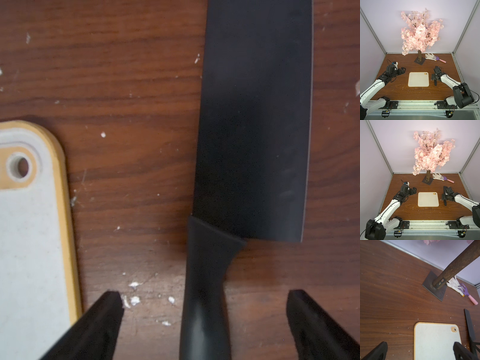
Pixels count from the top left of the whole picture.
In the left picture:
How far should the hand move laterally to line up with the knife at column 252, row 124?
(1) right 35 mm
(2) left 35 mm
1
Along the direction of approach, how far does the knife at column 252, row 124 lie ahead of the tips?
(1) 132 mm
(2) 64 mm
2
